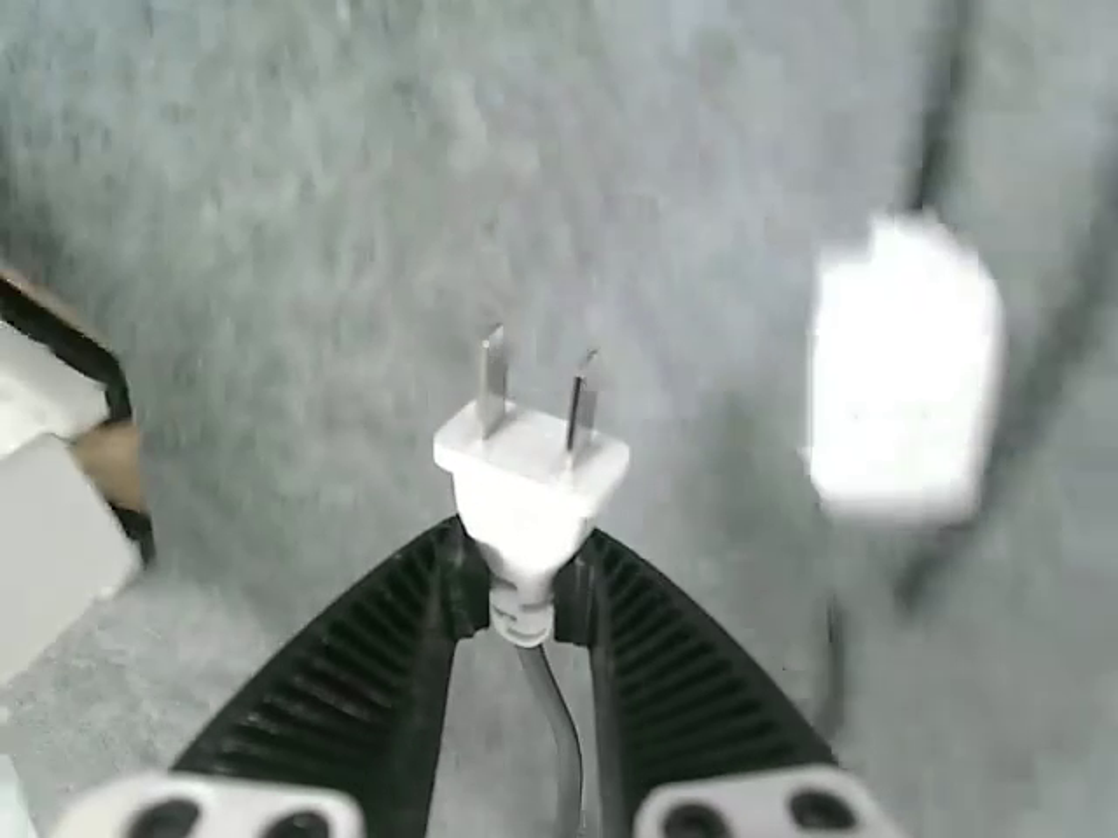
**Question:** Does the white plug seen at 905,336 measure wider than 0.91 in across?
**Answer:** yes

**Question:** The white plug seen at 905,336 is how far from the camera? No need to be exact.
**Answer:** approximately 16 cm

